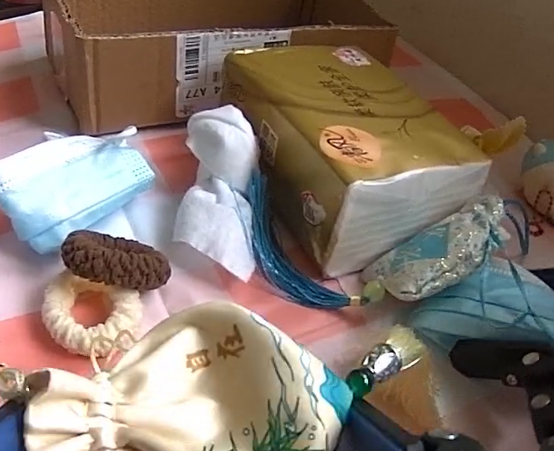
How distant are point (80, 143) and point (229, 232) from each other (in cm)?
8.7

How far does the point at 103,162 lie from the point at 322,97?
0.12 metres

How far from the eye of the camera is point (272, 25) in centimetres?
46.9

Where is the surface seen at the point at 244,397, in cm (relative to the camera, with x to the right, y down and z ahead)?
(-0.7, 4.1, 12.9)

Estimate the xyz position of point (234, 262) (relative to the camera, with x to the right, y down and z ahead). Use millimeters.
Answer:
(-19, 17, 249)

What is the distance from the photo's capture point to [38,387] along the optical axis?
0.12 metres

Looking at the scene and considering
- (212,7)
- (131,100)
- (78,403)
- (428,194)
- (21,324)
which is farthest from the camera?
(212,7)

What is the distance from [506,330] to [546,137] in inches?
10.41

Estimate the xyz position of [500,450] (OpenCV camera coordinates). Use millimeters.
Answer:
(99, 93, 212)

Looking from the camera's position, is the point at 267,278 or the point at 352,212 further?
the point at 267,278

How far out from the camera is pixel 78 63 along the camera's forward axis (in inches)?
11.65

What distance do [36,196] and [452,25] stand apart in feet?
1.34

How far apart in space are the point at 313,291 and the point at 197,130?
98 millimetres

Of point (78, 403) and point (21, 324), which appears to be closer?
point (78, 403)

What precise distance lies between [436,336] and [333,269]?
5.8 centimetres

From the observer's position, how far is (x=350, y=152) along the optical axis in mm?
249

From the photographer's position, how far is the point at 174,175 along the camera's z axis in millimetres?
314

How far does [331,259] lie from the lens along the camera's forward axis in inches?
10.23

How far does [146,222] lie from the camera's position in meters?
0.28

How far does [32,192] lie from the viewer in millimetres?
234

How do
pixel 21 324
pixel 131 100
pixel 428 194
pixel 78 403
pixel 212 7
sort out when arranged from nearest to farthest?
pixel 78 403 < pixel 21 324 < pixel 428 194 < pixel 131 100 < pixel 212 7

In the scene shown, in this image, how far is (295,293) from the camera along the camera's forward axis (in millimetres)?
259
